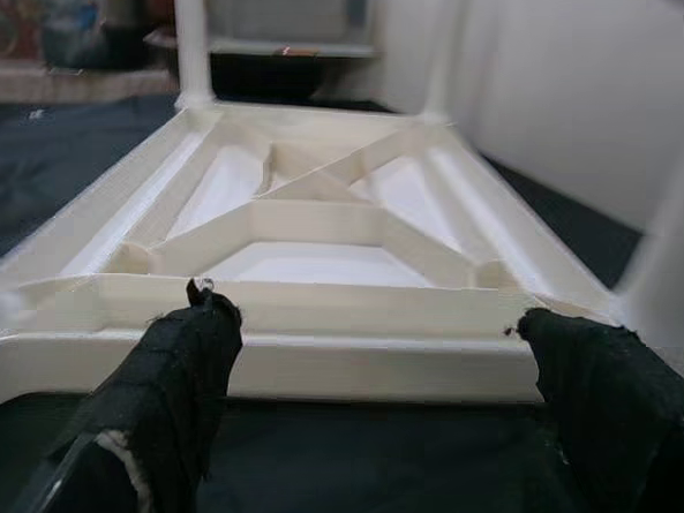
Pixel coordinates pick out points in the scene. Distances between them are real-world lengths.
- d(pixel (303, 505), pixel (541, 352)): 108 millimeters
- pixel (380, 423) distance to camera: 193 millimeters
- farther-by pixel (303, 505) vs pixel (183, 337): 83 millimeters
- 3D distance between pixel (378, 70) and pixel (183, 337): 824 millimeters
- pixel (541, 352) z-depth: 97 millimeters
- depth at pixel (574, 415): 83 millimeters
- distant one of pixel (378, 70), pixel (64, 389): pixel (378, 70)
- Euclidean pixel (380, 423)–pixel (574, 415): 120 millimeters
